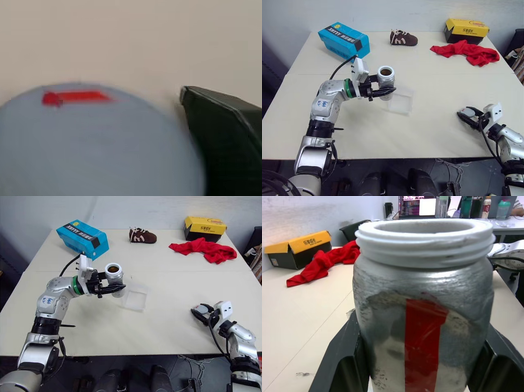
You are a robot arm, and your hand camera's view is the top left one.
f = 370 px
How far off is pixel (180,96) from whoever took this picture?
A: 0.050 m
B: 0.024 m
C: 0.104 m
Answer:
C
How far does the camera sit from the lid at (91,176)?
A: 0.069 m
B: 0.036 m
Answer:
A
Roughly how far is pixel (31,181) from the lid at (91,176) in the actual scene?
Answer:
0.011 m
